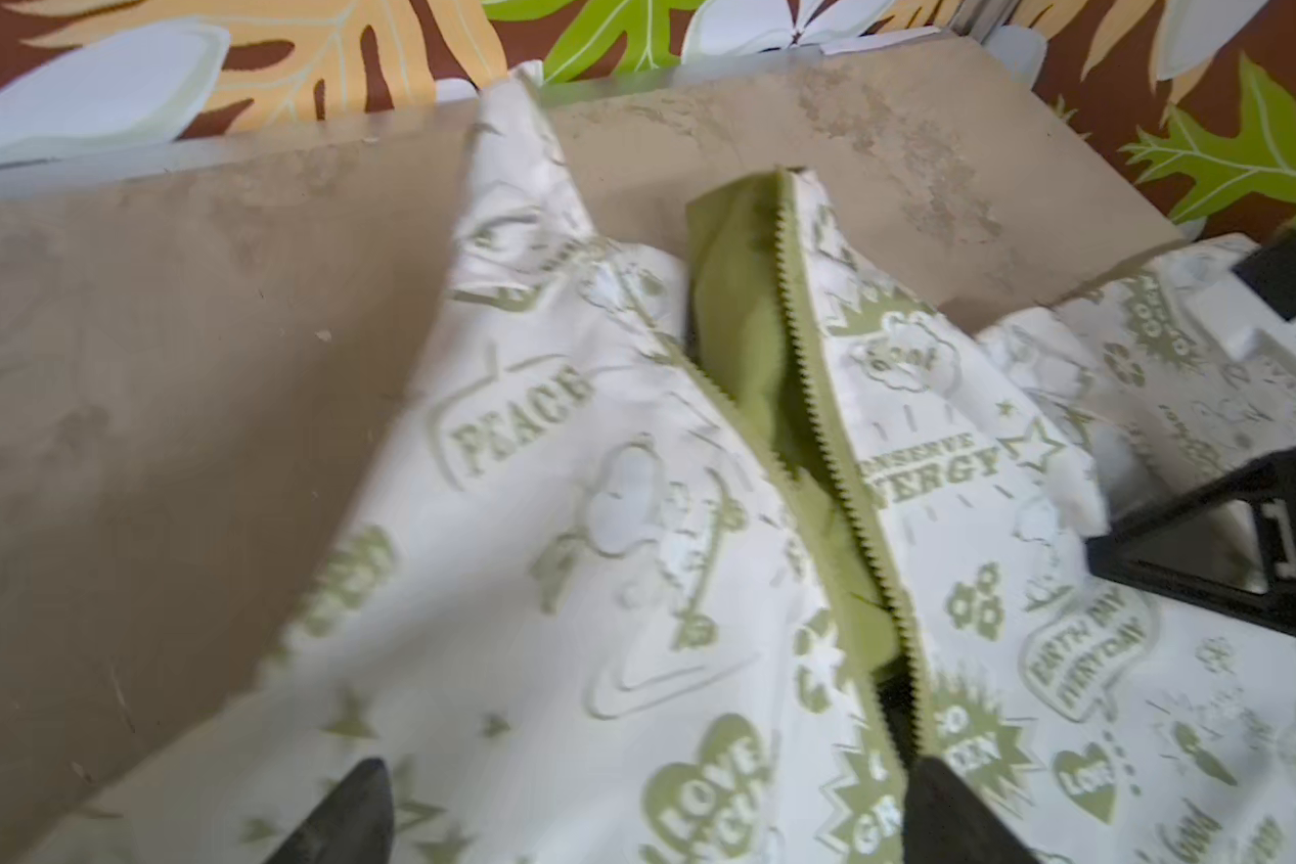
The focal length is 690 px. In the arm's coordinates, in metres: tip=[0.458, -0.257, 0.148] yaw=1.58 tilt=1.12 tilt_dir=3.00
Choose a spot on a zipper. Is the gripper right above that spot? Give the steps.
Zipper: pixel (829, 424)
Going straight down, the gripper lands at: (551, 857)
Error right in the image ≈ 0.082 m
Error up in the image ≈ 0.117 m
Image right, in the arm's axes = (cos(yaw), sin(yaw)) = (cos(1.58), sin(1.58)) = (-0.009, 1.000)
Image up, in the arm's axes = (-sin(yaw), cos(yaw)) = (-1.000, -0.009)
Move = error right * image right + error up * image up = 0.082 * (-0.009, 1.000) + 0.117 * (-1.000, -0.009) = (-0.118, 0.081) m
Target = tip + move = (0.458, -0.257) + (-0.118, 0.081) = (0.340, -0.176) m
Length of the move = sqrt((-0.118)^2 + 0.081^2) = 0.143 m
Lined up (within 0.02 m)? 0.143 >= 0.02, so no
